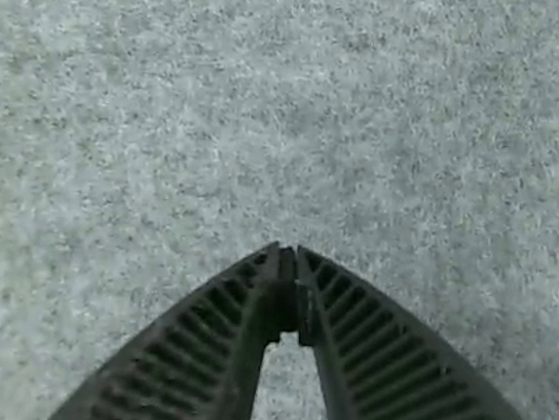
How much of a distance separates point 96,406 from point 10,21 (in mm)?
136

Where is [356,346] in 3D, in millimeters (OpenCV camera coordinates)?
(13, 23, 104)

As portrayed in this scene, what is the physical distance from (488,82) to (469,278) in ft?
0.197

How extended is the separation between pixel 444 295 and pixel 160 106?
9.7 centimetres

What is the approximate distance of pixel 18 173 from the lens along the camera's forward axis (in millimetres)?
180

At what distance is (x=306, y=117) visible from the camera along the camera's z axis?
0.184 m

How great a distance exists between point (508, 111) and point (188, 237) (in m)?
0.101

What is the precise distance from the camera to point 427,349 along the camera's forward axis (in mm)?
100

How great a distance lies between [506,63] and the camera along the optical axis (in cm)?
18.7

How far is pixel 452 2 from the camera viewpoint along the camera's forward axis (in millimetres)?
191

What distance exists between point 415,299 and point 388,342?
0.074 metres

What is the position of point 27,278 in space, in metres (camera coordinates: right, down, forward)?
(-0.066, 0.018, 0.174)

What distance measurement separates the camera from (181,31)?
18.8 centimetres

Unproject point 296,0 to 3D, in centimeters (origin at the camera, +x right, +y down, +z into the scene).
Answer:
(0.5, -6.4, 19.0)

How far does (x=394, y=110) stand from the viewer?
18.5cm

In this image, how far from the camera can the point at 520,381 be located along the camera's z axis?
172mm

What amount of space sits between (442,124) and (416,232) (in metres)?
0.034

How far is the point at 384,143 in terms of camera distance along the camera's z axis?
7.20 inches
